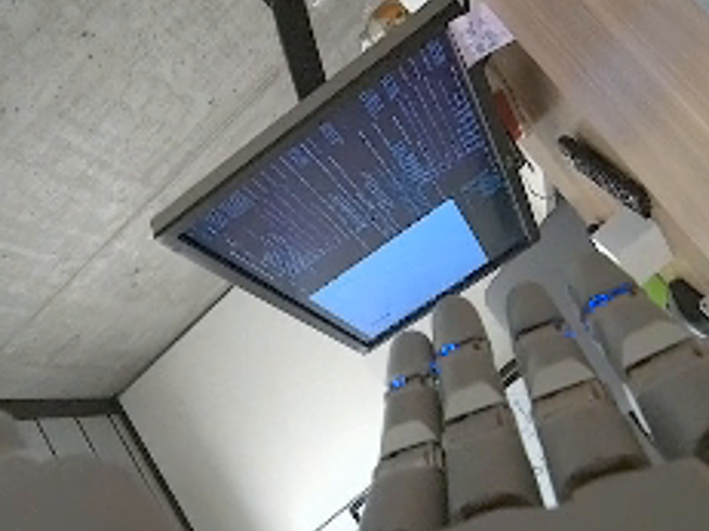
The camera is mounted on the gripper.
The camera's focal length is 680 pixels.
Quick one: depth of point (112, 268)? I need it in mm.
1991

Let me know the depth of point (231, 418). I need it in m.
2.471

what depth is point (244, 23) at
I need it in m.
1.608

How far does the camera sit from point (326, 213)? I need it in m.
0.834

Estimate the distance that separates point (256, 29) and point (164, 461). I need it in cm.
155.4

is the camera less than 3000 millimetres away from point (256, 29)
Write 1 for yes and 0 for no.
1

